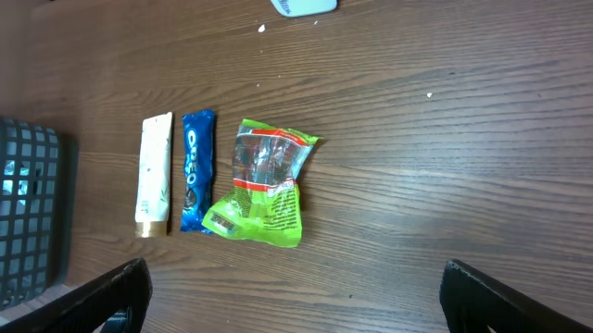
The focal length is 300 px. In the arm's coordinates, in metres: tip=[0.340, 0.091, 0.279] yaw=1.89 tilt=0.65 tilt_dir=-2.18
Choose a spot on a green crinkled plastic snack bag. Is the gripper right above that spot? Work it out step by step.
Green crinkled plastic snack bag: at (256, 213)
Spot straight below the gripper: (396, 212)
Offset right in the picture ≈ -0.170 m
Offset up in the picture ≈ -0.005 m
Picture right, in the arm's axes = (cos(yaw), sin(yaw)) = (cos(1.89), sin(1.89)) = (-0.314, 0.949)
Picture up, in the arm's axes = (-sin(yaw), cos(yaw)) = (-0.949, -0.314)
Move = offset right × picture right + offset up × picture up = -0.170 × (-0.314, 0.949) + (-0.005) × (-0.949, -0.314) = (0.058, -0.160) m
Goal = tip + move = (0.340, 0.091) + (0.058, -0.160) = (0.398, -0.069) m
Distance to move = √(0.058² + (-0.160)²) = 0.170 m
Lined up (within 0.02 m)? 0.170 ≥ 0.02, so no
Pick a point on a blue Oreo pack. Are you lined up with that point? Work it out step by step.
Blue Oreo pack: at (198, 121)
Spot straight below the gripper: (396, 212)
Offset right in the picture ≈ -0.292 m
Offset up in the picture ≈ 0.132 m
Picture right, in the arm's axes = (cos(yaw), sin(yaw)) = (cos(1.89), sin(1.89)) = (-0.314, 0.949)
Picture up, in the arm's axes = (-sin(yaw), cos(yaw)) = (-0.949, -0.314)
Move = offset right × picture right + offset up × picture up = -0.292 × (-0.314, 0.949) + 0.132 × (-0.949, -0.314) = (-0.034, -0.319) m
Goal = tip + move = (0.340, 0.091) + (-0.034, -0.319) = (0.306, -0.228) m
Distance to move = √((-0.034)² + (-0.319)²) = 0.321 m
Lined up (within 0.02 m)? 0.321 ≥ 0.02, so no
